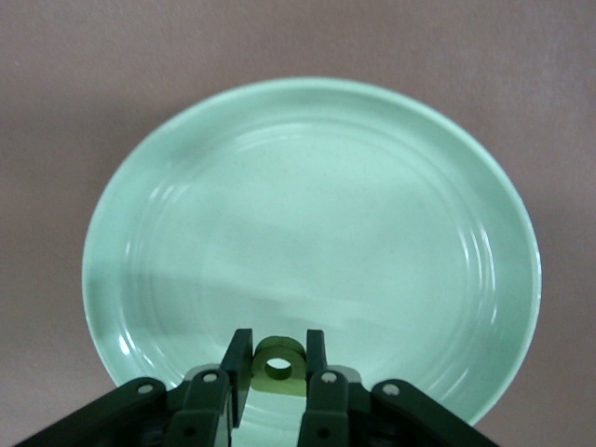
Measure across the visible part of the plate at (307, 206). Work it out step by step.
Actual size: about 18.2 cm
Edge pixels: (93, 217), (541, 267)
Apparent size = sqrt((541 - 93)^2 + (267 - 217)^2) = 451 px
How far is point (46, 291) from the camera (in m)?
0.19
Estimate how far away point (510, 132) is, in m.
0.16
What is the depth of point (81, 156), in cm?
16.5
